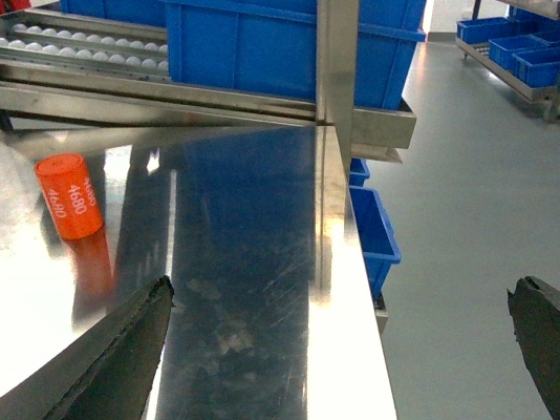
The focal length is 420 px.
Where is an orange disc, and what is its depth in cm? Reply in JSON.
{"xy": [64, 179], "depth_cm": 42.8}
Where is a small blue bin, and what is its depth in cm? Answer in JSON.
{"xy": [381, 252], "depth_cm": 116.4}
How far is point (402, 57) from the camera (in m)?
0.78
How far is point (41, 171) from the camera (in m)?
0.43
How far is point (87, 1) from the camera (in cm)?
115.0
